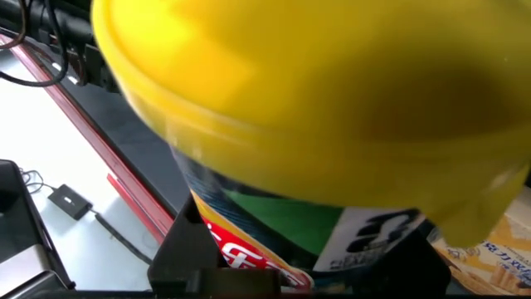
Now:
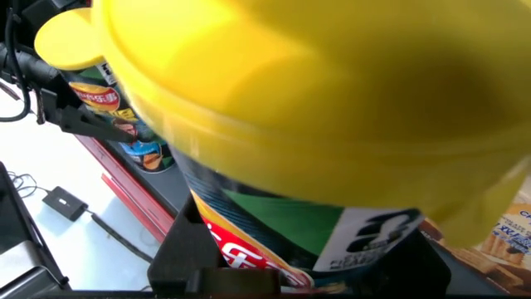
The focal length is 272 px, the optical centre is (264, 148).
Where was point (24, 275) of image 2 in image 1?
[33, 279]
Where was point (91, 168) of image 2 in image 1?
[98, 168]
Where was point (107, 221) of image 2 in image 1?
[110, 221]
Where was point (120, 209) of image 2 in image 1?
[123, 210]
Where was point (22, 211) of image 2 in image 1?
[34, 214]
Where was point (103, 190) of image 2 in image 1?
[108, 190]
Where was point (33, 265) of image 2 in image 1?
[43, 269]
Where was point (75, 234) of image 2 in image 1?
[79, 234]
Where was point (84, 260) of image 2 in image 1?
[86, 259]
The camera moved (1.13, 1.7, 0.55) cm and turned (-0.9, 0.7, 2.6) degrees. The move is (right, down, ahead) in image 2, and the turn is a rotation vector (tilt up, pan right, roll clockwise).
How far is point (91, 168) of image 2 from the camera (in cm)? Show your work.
In image 1: (98, 168)
Lens distortion: small
Without the rotation = (98, 168) rotated by (0.9, -0.7, -2.6) degrees = (95, 171)
Parallax in x = 95 - 91 = 4 px, too small to triangulate
Depth by eye ~ 141.5 cm
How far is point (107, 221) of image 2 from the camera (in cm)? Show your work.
In image 1: (110, 221)
Lens distortion: small
Without the rotation = (110, 221) rotated by (0.9, -0.7, -2.6) degrees = (110, 224)
Parallax in x = 110 - 107 = 3 px, too small to triangulate
Depth by eye ~ 126.8 cm
